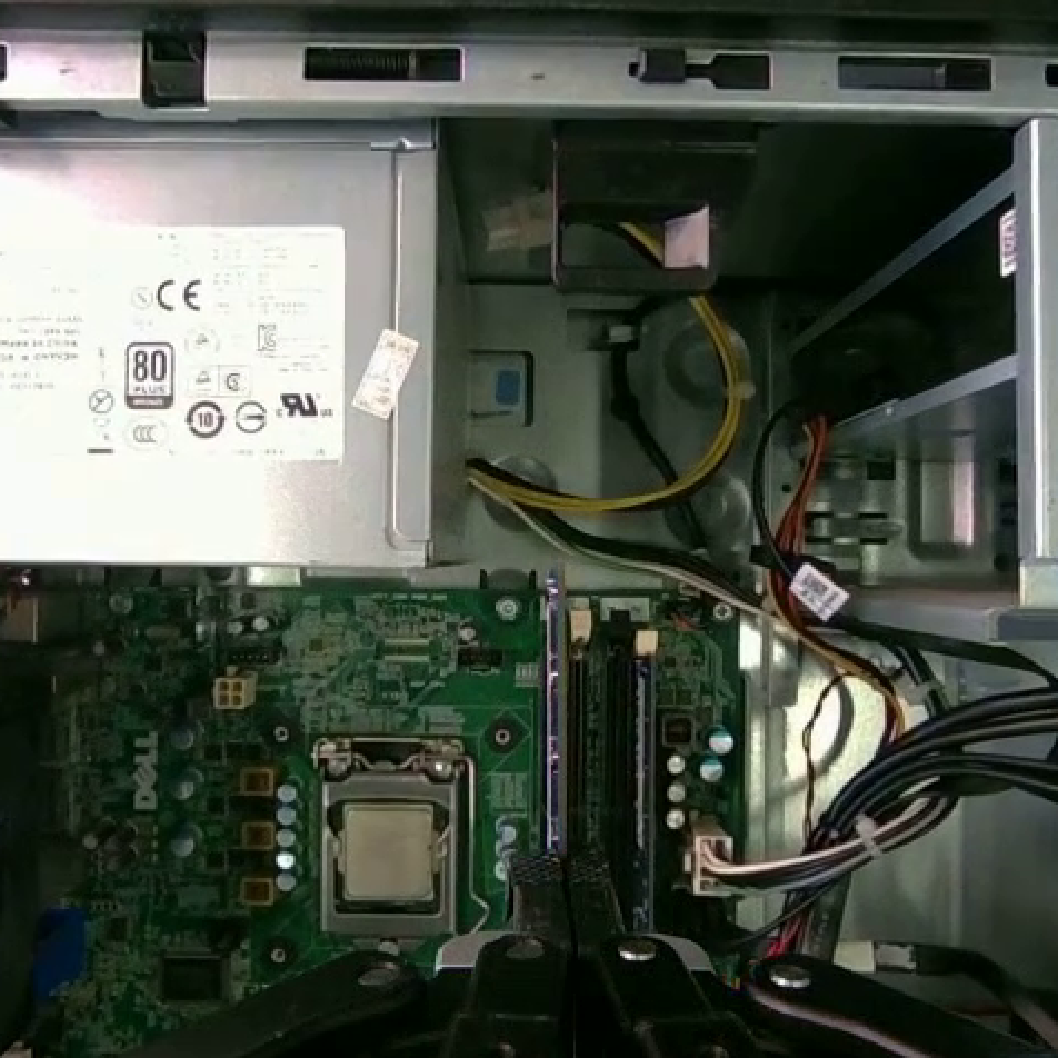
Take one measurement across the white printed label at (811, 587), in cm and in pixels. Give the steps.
True size ≈ 1.4 cm
Edges: (796, 575), (839, 610)
Size in the image = sqrt((839 - 796)^2 + (610 - 575)^2) = 55 px
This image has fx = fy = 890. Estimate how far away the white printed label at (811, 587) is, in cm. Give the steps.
Depth = focal length * true size / size in the image = 890 * 1.4 / 55 = 22.7 cm
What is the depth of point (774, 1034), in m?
0.097
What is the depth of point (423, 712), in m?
0.297
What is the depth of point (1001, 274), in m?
0.170
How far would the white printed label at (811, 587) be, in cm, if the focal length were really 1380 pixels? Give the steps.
Depth = focal length * true size / size in the image = 1380 * 1.4 / 55 = 35.1 cm
